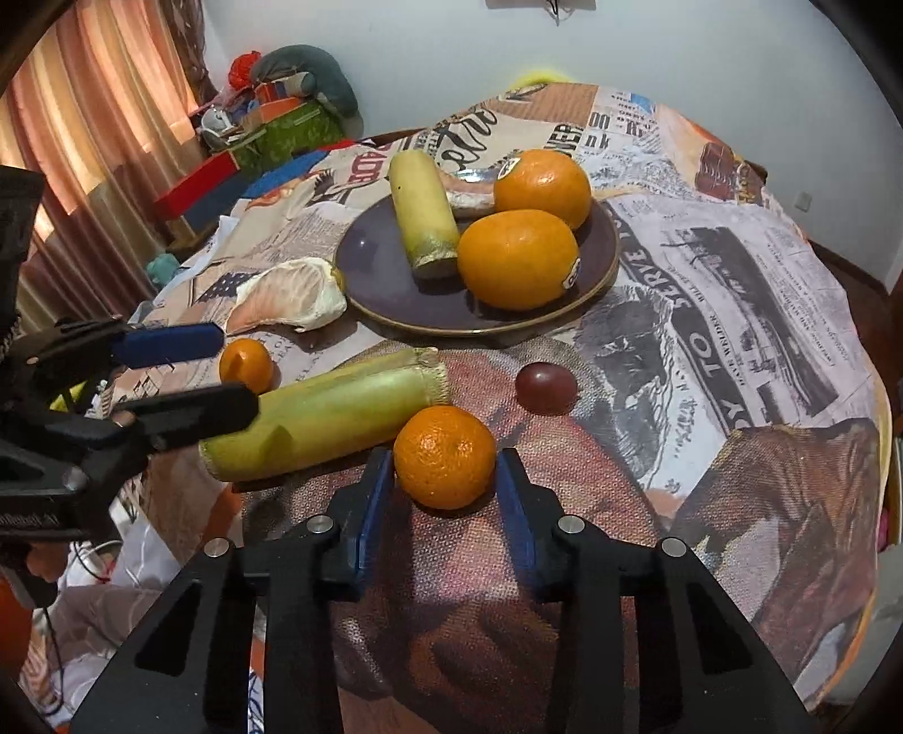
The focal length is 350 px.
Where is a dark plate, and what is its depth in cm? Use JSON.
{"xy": [384, 294], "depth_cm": 20.5}
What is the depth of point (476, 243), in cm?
16.3
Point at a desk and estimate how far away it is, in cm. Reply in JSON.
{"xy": [734, 294], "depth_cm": 16.3}
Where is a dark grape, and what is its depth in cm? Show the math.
Pixel: (545, 387)
Edges: (514, 389), (579, 389)
Size in the image = 579 − 514 = 65 px
Real size ≈ 2.8 cm
Distance from the camera = focal length × real size ÷ size in the image = 350 × 2.8 ÷ 65 = 15.1 cm
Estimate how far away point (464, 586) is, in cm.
10.3
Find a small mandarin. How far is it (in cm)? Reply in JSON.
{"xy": [445, 456], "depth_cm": 11.0}
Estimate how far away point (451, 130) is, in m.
0.39
